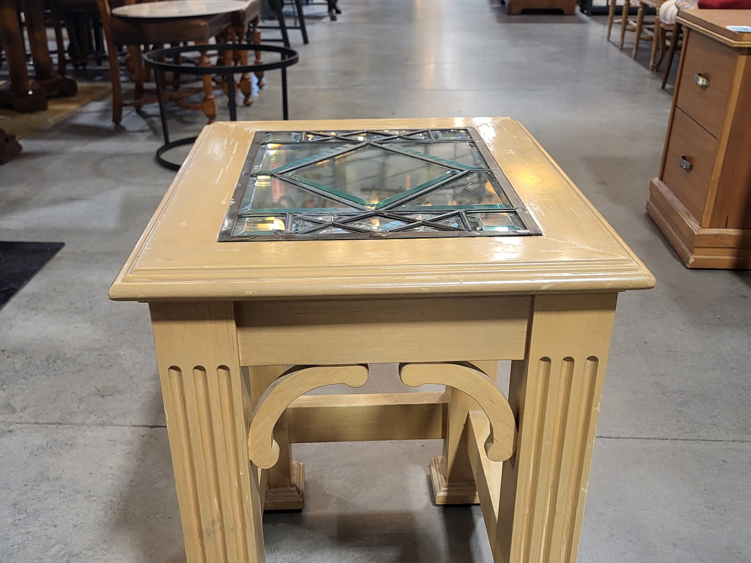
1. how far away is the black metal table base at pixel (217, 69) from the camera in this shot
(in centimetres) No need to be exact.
Looks like 314 cm.
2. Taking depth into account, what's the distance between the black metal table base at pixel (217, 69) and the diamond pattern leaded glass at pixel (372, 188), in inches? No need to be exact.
They're about 78 in apart.
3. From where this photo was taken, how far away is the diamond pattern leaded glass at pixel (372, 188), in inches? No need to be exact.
I'd estimate 52 in.
